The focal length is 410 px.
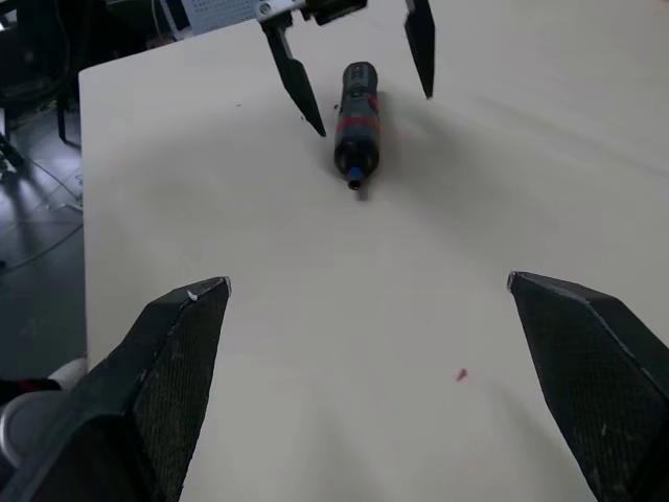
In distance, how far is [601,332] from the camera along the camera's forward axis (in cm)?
6.8

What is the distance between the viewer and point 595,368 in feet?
0.228

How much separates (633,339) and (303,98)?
23.8 centimetres

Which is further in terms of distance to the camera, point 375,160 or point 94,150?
point 94,150

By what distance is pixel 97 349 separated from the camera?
23.1cm

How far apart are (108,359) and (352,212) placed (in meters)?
0.218

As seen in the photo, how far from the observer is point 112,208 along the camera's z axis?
323 mm

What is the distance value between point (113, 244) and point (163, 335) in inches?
10.19

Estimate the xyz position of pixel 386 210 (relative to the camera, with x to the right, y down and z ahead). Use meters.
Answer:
(0.037, -0.026, 0.266)

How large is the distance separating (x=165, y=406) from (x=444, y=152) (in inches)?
10.85

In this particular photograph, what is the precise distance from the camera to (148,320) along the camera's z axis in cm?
7.1

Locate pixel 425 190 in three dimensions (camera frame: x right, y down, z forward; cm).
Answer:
(6.4, -4.0, 27.4)

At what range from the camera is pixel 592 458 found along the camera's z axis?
0.070 m

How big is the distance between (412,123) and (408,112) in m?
0.018

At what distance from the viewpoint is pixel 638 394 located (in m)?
0.060

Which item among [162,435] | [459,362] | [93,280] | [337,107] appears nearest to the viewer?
[162,435]

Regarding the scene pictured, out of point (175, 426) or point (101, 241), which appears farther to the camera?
point (101, 241)

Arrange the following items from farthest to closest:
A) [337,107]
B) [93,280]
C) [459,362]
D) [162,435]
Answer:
[337,107], [93,280], [459,362], [162,435]

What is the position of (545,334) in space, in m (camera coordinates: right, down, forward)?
(0.045, 0.017, 0.086)

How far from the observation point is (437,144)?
0.306 metres

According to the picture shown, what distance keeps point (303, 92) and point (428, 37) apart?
0.278 ft

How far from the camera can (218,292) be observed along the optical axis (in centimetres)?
9.2

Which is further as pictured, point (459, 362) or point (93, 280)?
point (93, 280)
